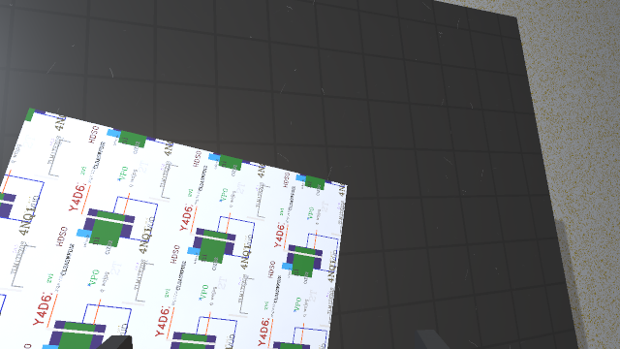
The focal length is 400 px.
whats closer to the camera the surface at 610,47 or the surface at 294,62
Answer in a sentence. The nearer to the camera, of the surface at 610,47 and the surface at 294,62, is the surface at 294,62.
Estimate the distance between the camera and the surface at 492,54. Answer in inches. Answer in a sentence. The surface at 492,54 sits 21.6 in from the camera.
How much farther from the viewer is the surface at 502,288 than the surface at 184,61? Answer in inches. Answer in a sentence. Along the optical axis, the surface at 502,288 is offset behind the surface at 184,61 by 3.3 in.
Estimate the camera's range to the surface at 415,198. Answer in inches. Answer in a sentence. The distance from the camera to the surface at 415,198 is 17.8 in.
